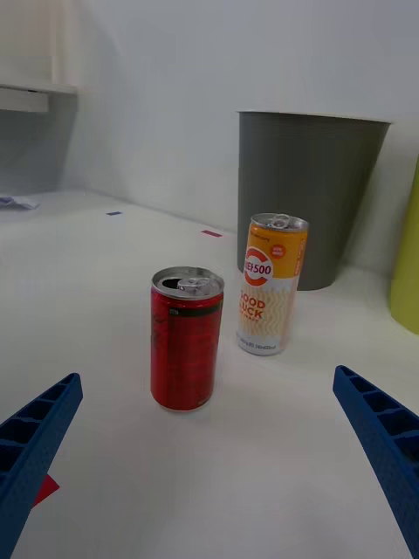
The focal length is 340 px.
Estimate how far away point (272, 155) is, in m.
0.420
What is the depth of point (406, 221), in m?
0.416
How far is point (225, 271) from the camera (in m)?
0.537
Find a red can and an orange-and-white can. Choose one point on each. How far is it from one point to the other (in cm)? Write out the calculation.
Red can: at (185, 338), depth ≈ 23.6 cm
Orange-and-white can: at (271, 283), depth ≈ 30.8 cm
Gap across the image ≈ 8.2 cm
Depth gap = 30.8 - 23.6 = 7.2 cm
Straight-line distance = sqrt(gap across the image^2 + depth gap^2) = sqrt(8.2^2 + 7.2^2) = 10.9 cm
